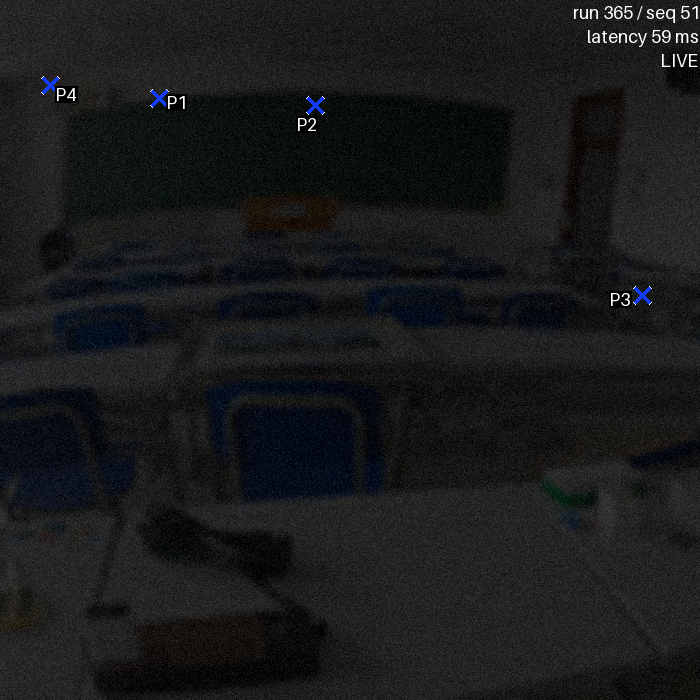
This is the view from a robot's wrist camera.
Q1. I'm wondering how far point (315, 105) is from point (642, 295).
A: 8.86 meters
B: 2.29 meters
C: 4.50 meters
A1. C

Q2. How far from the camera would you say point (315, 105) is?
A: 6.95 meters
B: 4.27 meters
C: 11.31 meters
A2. A

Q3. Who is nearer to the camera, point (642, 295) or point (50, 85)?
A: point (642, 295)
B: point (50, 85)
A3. A

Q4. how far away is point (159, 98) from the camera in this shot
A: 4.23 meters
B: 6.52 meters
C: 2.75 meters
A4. B

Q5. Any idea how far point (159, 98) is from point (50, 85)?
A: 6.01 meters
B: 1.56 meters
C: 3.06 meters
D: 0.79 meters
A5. B

